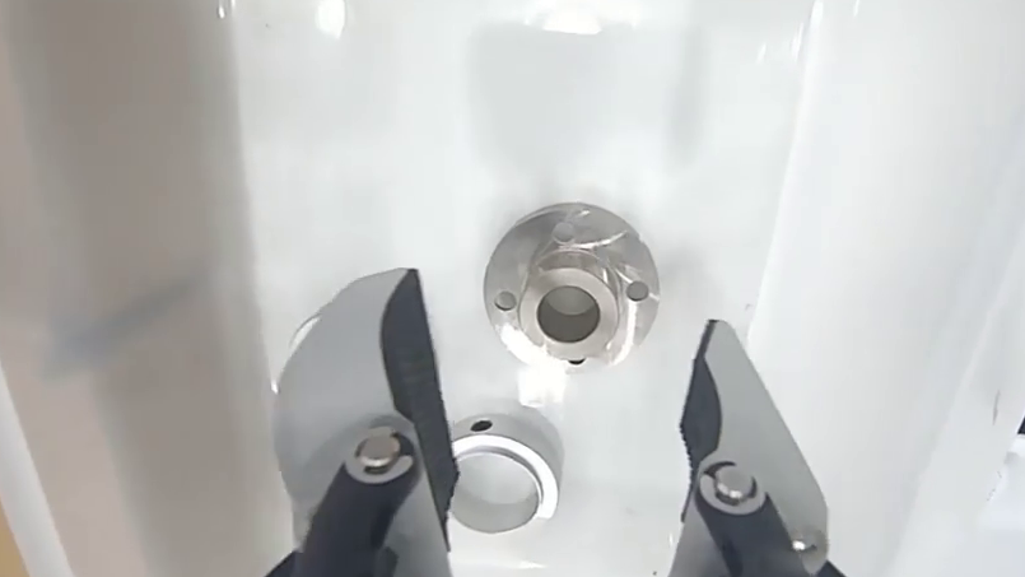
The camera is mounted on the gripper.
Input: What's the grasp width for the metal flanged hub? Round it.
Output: 6cm
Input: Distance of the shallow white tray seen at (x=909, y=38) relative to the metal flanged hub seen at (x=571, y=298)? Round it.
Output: 12cm
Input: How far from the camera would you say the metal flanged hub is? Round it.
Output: 19cm
